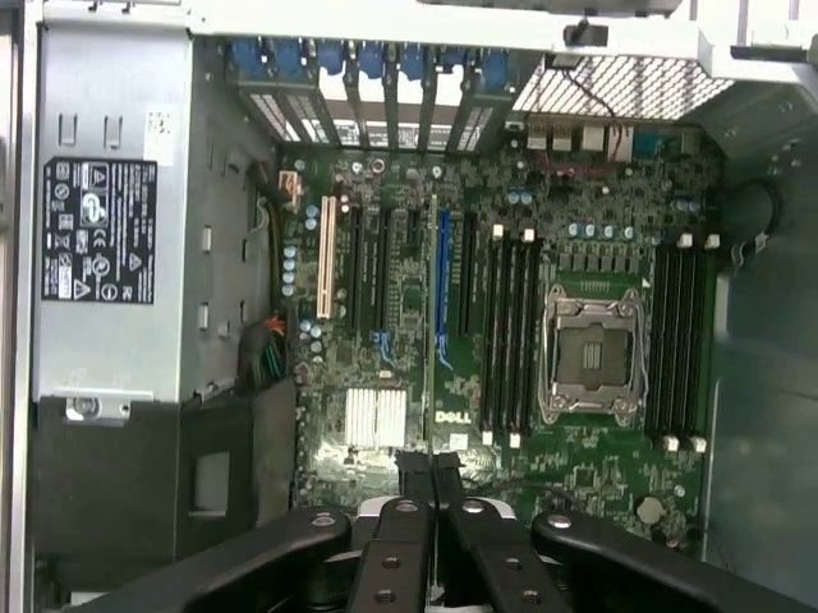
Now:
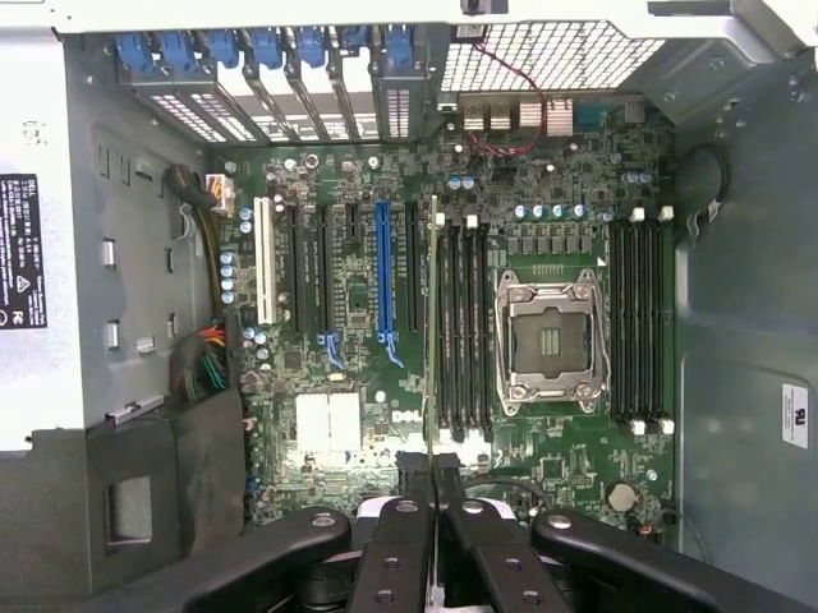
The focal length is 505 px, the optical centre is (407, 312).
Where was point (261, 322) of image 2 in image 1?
[319, 316]
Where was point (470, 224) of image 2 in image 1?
[527, 238]
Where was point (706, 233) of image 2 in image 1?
[750, 263]
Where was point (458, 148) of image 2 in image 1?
[519, 165]
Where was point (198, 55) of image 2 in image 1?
[304, 61]
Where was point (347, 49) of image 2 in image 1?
[442, 65]
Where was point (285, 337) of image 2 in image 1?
[339, 332]
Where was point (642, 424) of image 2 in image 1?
[675, 441]
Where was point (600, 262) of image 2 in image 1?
[644, 283]
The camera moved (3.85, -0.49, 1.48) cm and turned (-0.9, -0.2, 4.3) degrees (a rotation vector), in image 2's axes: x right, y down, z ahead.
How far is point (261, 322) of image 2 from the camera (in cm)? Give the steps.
Match in image 1: (319, 316)
Lens distortion: small
Corrected for the turn = (319, 316) rotated by (0.9, 0.2, -4.3) degrees = (321, 315)
Disparity in x = 321 - 261 = 60 px
Pixels from centre = 321 - 407 = -86 px
Depth = (focal length * move right - pixels from centre * move ahead) / disparity = (505 * 3.85 - (-86) * 1.48) / 60 = (1944.25 - (-127.28)) / 60 = 2071.53 / 60 = 34.5 cm
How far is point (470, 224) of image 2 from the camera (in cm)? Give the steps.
Match in image 1: (527, 238)
Lens distortion: small
Corrected for the turn = (527, 238) rotated by (0.9, 0.2, -4.3) degrees = (523, 221)
Disparity in x = 523 - 470 = 53 px
Pixels from centre = 523 - 407 = 116 px
Depth = (focal length * move right - pixels from centre * move ahead) / disparity = (505 * 3.85 - 116 * 1.48) / 53 = (1944.25 - 171.68) / 53 = 1772.57 / 53 = 33.4 cm
